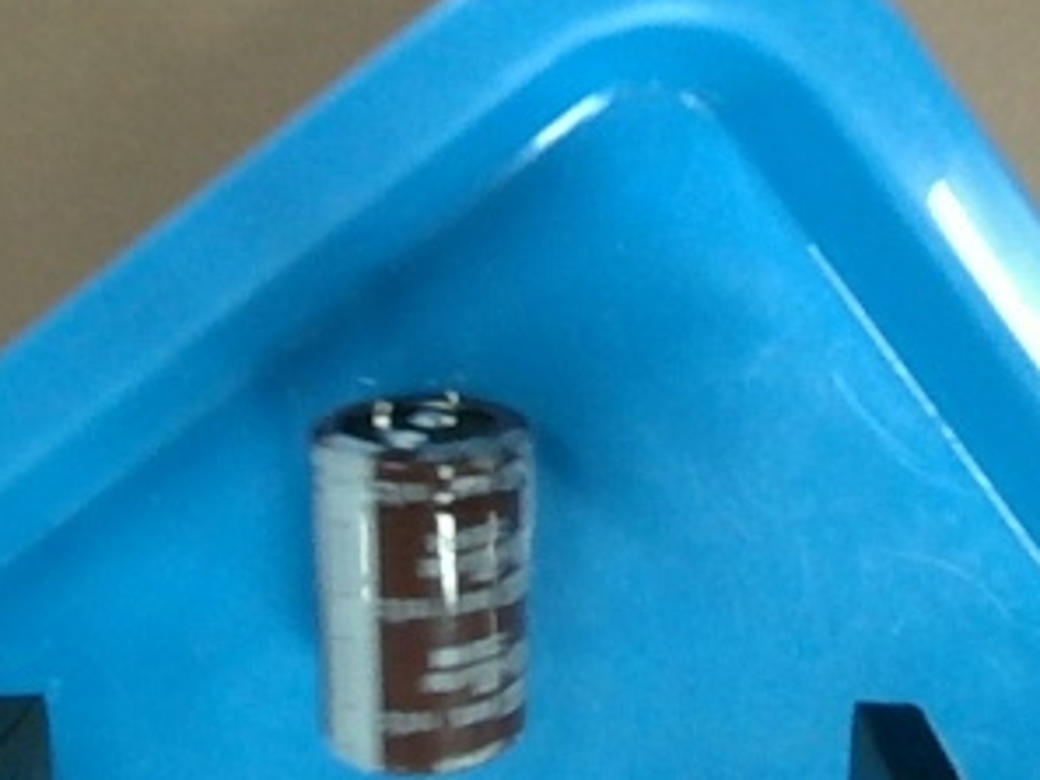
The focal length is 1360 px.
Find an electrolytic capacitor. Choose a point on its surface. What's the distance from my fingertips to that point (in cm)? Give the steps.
Where the fingertips would meet: pixel (451, 775), depth: about 16.4 cm
Electrolytic capacitor: pixel (421, 473), depth: about 18.2 cm
Ahead = object depth - fingertip depth = 18.2 - 16.4 = 1.8 cm
Right of the fingertips: about -0.5 cm
Down from the fingertips: about -3.4 cm
Straight-line distance = sqrt(ahead^2 + right^2 + down^2) = sqrt(1.8^2 + (-0.5)^2 + (-3.4)^2) = 3.9 cm
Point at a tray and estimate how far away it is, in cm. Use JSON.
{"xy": [660, 194], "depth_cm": 19.5}
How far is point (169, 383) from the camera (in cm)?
18.1
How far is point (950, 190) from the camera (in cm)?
16.3
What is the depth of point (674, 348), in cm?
19.9
